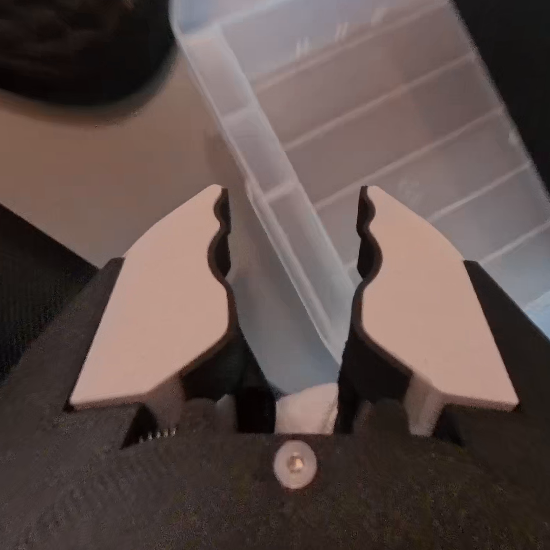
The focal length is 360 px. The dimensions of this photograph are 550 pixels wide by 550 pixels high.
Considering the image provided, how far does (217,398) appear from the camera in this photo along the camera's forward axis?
82 mm

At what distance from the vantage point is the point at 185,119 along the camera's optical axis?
173mm

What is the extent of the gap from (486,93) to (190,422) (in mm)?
218

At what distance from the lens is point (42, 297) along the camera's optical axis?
0.215 m

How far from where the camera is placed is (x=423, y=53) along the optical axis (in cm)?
17.8

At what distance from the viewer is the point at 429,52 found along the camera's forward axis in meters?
0.178

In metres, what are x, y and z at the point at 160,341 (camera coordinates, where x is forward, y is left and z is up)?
(0.076, 0.022, -0.011)

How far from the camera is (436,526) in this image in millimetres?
49

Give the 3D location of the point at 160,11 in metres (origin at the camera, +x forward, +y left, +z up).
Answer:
(0.153, 0.053, 0.124)

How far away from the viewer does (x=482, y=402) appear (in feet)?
0.212

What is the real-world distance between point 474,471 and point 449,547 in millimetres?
10

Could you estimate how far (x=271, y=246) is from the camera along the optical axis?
7.24 inches

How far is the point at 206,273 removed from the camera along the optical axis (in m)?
0.089

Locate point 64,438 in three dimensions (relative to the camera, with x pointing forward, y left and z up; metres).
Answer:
(0.063, 0.032, -0.024)
